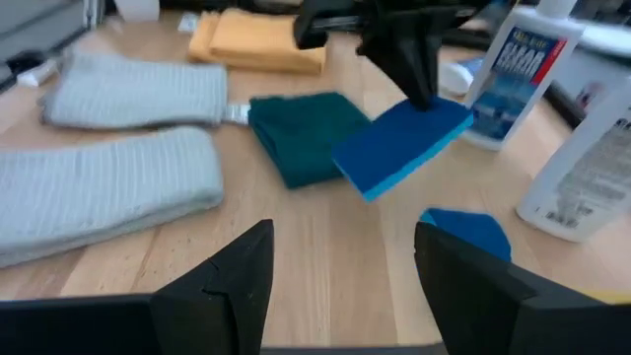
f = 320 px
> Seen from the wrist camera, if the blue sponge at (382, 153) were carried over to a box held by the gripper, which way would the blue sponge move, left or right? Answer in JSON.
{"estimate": "left"}
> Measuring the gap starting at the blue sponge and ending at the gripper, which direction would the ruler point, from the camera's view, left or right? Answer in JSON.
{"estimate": "left"}
